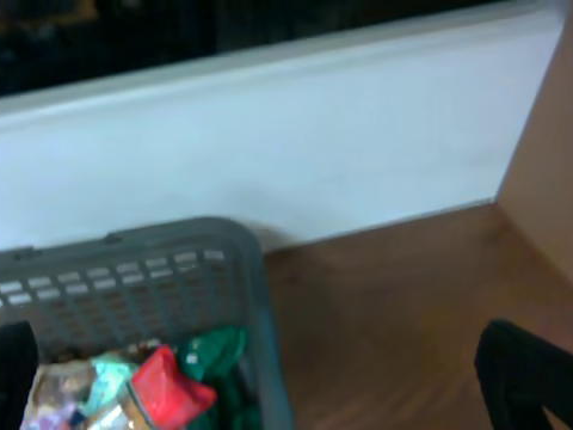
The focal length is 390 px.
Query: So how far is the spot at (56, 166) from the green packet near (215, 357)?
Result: 14.1 inches
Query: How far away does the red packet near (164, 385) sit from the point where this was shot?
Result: 16.1 inches
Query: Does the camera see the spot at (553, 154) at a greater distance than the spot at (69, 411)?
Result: yes
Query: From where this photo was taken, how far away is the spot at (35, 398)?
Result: 17.5 inches
